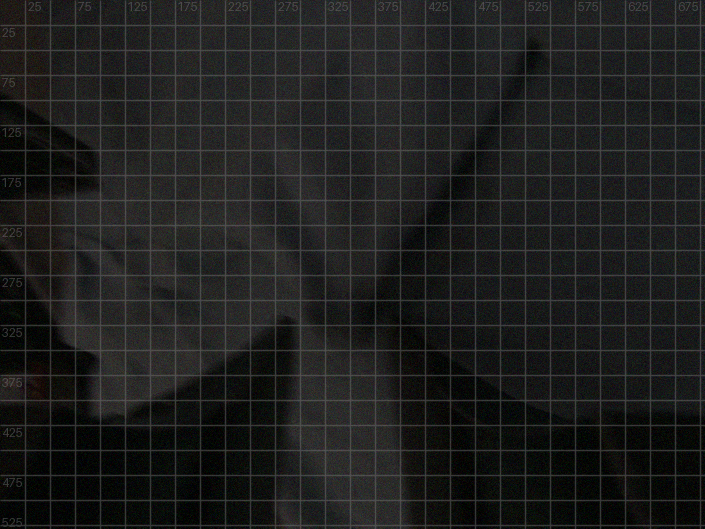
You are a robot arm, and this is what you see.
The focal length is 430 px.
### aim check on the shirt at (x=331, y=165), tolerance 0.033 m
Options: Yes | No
No

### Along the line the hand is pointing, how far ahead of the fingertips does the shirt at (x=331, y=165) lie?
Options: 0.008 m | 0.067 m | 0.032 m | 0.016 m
0.032 m

